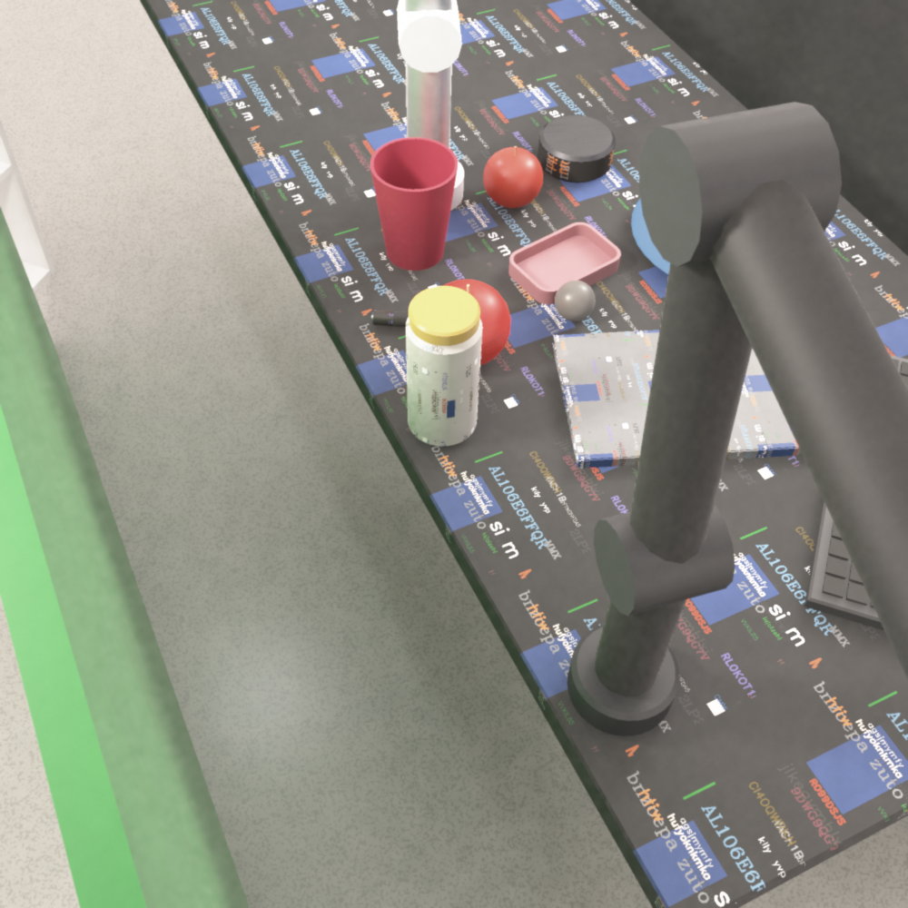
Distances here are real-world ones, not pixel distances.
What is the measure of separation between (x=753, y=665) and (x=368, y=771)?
858mm

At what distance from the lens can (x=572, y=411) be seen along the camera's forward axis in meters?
0.970

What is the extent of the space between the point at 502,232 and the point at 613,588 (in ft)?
1.870

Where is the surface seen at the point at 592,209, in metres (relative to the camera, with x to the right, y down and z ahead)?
(0.151, -0.267, 1.166)

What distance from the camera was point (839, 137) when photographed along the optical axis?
1.386m

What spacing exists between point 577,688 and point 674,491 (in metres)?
0.242

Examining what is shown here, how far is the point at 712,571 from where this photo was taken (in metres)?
0.644

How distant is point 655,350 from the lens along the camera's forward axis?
1.019 metres

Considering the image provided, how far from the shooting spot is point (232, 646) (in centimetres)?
167.1

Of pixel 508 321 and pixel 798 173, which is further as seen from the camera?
pixel 508 321

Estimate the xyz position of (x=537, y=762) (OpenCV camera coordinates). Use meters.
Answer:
(0.123, 0.452, 1.565)

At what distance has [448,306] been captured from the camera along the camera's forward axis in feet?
2.829

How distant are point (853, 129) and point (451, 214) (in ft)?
1.873

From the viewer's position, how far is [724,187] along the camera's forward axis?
0.447 metres

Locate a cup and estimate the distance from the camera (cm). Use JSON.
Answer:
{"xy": [414, 210], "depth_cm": 102.5}

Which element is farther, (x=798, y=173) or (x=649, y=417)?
(x=649, y=417)

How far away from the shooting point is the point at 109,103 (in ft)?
8.381

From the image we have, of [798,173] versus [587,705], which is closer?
[798,173]

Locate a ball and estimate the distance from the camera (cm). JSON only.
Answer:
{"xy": [575, 301], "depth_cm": 102.8}
